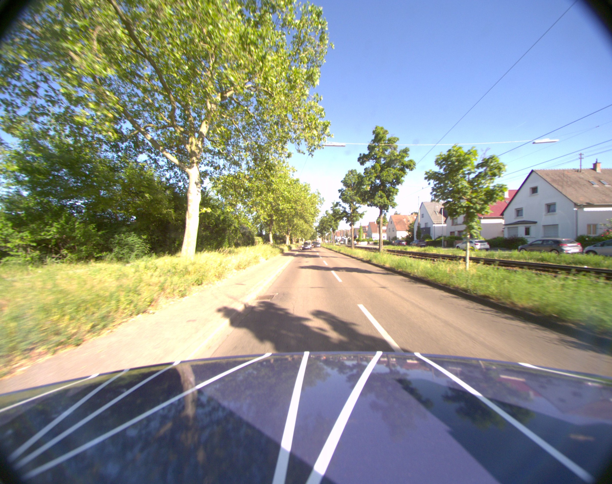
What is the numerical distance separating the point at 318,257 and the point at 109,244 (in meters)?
16.4

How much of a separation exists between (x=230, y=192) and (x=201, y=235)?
39.7 feet

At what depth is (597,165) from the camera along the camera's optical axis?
2844 cm

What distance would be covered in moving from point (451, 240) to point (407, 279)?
37727 mm

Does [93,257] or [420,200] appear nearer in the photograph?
[93,257]

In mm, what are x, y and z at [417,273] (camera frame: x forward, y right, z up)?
(8570, 4378, -1163)

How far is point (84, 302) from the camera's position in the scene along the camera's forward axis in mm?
3617

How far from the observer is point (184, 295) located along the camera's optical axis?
5673 mm

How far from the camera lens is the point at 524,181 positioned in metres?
30.4

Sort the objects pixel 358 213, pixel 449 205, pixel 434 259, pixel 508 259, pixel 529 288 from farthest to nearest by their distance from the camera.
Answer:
pixel 358 213, pixel 434 259, pixel 508 259, pixel 449 205, pixel 529 288

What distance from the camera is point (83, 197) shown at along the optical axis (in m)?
8.80

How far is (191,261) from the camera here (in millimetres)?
8066

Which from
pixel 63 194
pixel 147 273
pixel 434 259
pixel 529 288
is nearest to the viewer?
pixel 529 288

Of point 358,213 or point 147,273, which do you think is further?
point 358,213

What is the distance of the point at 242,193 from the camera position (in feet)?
38.0

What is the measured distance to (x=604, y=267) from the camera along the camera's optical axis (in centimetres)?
990

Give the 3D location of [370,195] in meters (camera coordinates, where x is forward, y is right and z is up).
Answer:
(16.24, 4.75, 3.66)

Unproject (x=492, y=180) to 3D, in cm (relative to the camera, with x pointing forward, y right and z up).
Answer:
(680, 585, 200)

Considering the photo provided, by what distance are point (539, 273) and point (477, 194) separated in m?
6.38

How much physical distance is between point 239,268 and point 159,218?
23.2 feet

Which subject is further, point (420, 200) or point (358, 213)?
point (420, 200)

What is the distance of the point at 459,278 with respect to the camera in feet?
22.1

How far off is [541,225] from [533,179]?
20.8ft
